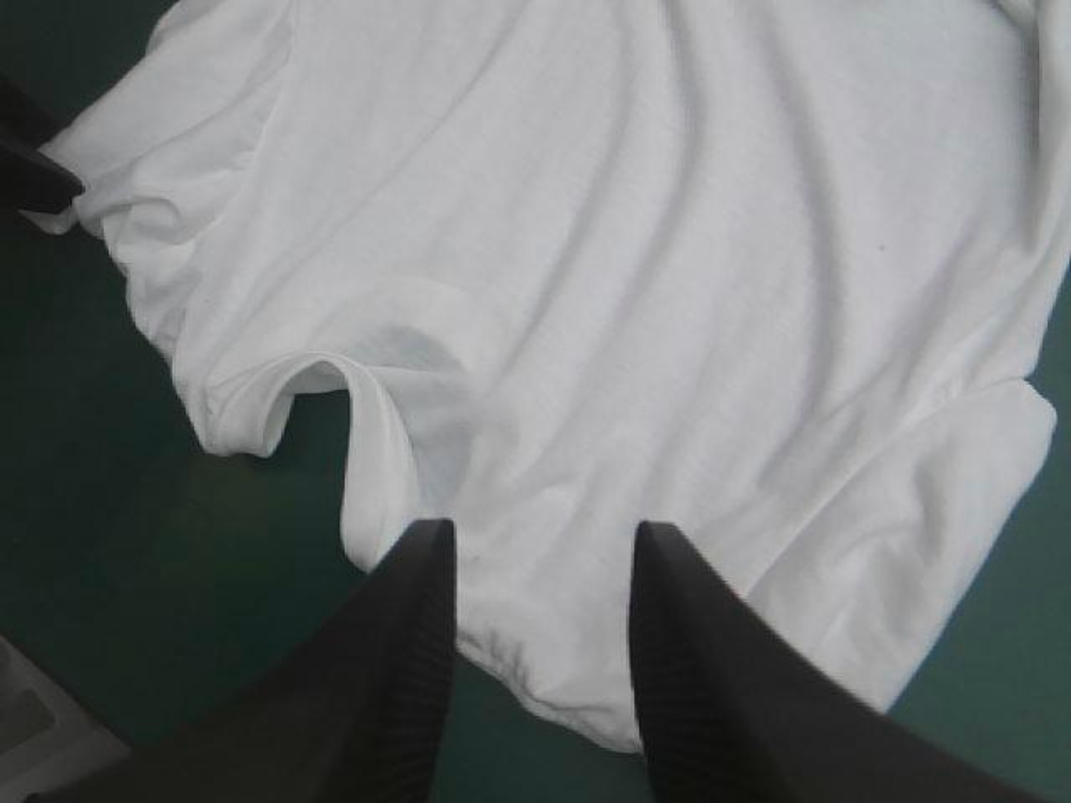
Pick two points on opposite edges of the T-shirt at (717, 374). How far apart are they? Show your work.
Physical span ~ 35.7 cm
Edges: (173, 374), (1024, 374)
Apparent span = 1024 - 173 = 851 px
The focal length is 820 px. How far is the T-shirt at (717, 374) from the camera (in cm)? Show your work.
Distance from the camera = focal length * physical span / apparent span = 820 * 35.7 / 851 = 34.4 cm
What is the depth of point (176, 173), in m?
0.421
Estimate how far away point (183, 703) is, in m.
0.347
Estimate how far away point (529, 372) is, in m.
0.355
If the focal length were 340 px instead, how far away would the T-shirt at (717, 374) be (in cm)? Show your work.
Distance from the camera = focal length * physical span / apparent span = 340 * 35.7 / 851 = 14.3 cm
